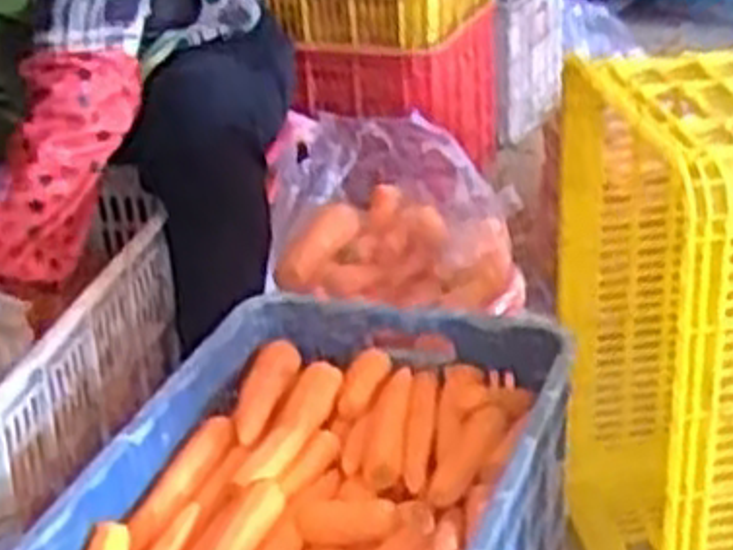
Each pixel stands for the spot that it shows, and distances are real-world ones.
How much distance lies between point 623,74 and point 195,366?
19.96 inches

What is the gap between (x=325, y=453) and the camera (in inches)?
52.62

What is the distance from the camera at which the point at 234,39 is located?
5.784 feet

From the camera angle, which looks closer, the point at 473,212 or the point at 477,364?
the point at 477,364

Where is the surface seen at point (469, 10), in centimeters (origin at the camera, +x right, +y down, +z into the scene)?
(16.8, -43.0, 226.0)

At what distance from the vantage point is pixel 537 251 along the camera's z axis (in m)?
2.201

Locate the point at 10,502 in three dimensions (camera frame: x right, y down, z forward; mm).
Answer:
(-319, 204, 1266)

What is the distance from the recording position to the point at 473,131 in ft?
7.743

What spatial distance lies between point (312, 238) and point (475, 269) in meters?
0.212

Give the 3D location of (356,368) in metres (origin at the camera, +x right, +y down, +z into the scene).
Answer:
(-0.010, 0.096, 1.432)

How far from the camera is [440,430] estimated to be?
4.535ft

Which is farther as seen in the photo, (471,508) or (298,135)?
(298,135)

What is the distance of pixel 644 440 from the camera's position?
1.591 metres

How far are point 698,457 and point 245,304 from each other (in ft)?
1.723

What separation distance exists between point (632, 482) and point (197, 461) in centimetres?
56.5

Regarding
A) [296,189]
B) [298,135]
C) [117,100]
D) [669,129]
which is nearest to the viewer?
[669,129]

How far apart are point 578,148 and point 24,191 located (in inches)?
23.29

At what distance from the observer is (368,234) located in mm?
1716

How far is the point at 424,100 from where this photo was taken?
2.251 metres

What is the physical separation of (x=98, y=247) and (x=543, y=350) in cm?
61.2

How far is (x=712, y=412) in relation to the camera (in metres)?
1.174

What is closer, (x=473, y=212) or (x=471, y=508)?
(x=471, y=508)

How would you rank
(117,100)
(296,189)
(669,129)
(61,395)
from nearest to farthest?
(669,129) → (61,395) → (117,100) → (296,189)
